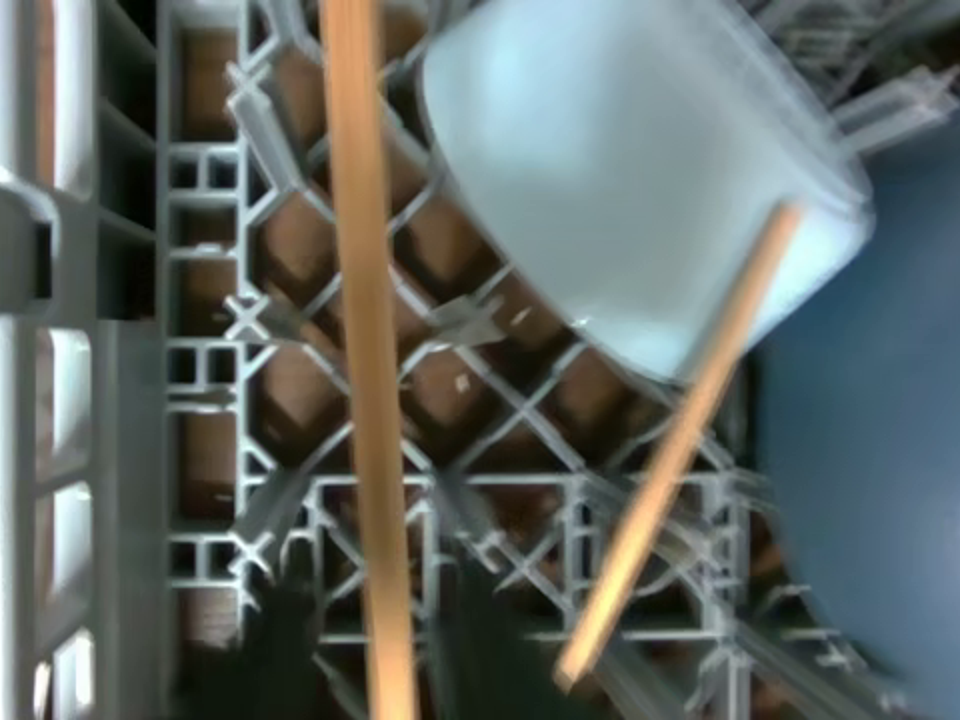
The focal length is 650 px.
Along the approach vector, what's the offset from the TCP to the large blue round dish at pixel 897,443? Give it in centimetres.
Answer:
Roughly 6.4 cm.
Must the jaws be moved left so they line up with the large blue round dish at pixel 897,443? Return a boolean.
Answer:
False
